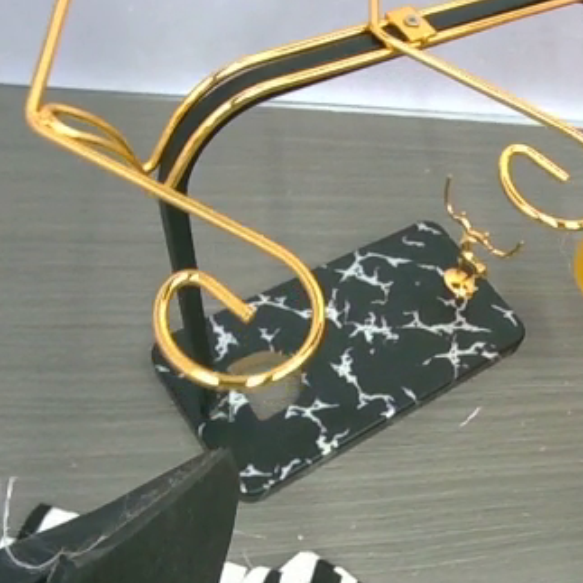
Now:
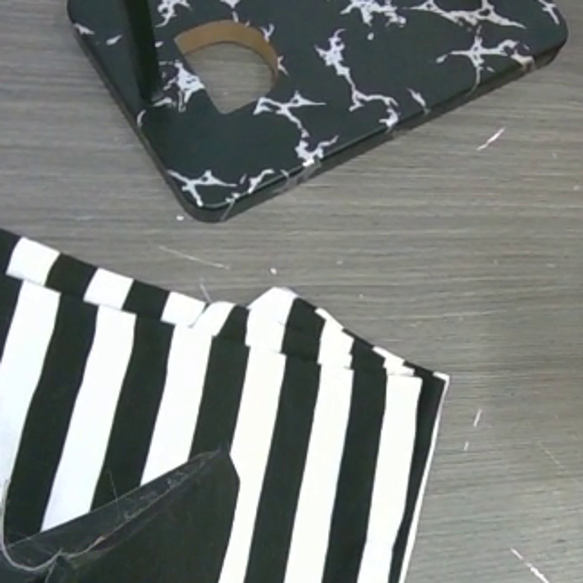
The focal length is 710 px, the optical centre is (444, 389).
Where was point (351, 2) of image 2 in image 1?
[356, 328]
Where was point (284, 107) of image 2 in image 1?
[307, 411]
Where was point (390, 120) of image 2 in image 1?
[389, 412]
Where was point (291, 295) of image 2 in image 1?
[314, 557]
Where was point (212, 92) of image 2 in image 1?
[253, 405]
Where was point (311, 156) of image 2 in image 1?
[328, 446]
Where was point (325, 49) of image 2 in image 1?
[338, 364]
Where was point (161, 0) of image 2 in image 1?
[218, 342]
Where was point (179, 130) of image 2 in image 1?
[229, 436]
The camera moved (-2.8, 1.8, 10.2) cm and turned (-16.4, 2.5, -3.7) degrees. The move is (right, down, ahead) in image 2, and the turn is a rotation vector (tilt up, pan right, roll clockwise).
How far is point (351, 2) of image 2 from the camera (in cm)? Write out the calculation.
Same point in image 1: (356, 328)
Lens distortion: small
Without the rotation = (356, 328) rotated by (16.4, -2.5, 3.7) degrees = (328, 104)
Disparity in y = 104 - 2 = 102 px
Pixels from centre = 104 - 389 = -285 px
Depth = (focal length · move down - pixels from centre · move ahead) / disparity = (710 · 1.8 - (-285) · 10.2) / 102 = (1278 - (-2907)) / 102 = 4185 / 102 = 41.0 cm
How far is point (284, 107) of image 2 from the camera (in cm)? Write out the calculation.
Same point in image 1: (307, 411)
Lens distortion: small
Without the rotation = (307, 411) rotated by (16.4, -2.5, 3.7) degrees = (275, 192)
Disparity in y = 192 - 107 = 85 px
Pixels from centre = 192 - 389 = -197 px
Depth = (focal length · move down - pixels from centre · move ahead) / disparity = (710 · 1.8 - (-197) · 10.2) / 85 = (1278 - (-2009.4)) / 85 = 3287.4 / 85 = 38.7 cm
